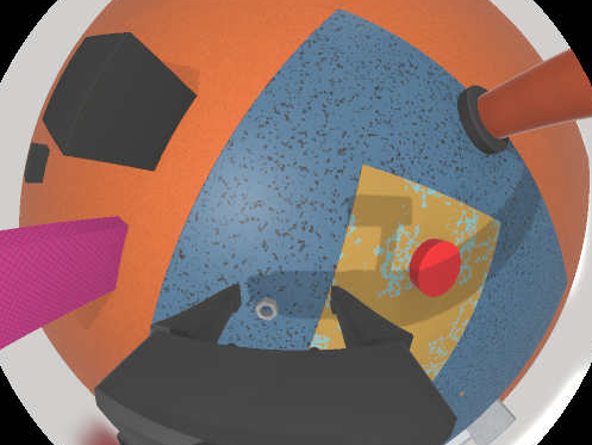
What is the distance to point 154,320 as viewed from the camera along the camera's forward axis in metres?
0.20

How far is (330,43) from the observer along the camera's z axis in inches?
6.44

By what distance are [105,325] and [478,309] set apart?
226.5 cm

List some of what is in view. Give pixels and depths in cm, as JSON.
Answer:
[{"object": "nut", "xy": [267, 313], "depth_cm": 18.7}, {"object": "cap", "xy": [435, 266], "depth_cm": 16.0}]

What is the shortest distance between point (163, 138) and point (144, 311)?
3.637 feet

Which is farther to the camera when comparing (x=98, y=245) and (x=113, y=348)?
(x=113, y=348)

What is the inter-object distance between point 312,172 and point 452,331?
0.878 feet

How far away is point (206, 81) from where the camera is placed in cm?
88.3

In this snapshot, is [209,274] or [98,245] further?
[98,245]

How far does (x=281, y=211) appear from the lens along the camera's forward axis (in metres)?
0.18

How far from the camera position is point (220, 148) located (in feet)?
3.01

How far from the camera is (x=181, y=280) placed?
191 mm

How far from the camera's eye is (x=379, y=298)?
18.3 cm

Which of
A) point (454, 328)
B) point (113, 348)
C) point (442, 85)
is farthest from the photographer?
point (113, 348)

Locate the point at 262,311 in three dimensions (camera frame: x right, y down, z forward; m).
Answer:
(-0.033, 0.088, 0.185)

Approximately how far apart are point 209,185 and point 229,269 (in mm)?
83

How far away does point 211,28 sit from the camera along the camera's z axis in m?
0.84

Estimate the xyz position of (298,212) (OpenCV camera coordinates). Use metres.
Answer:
(0.002, -0.008, 0.181)
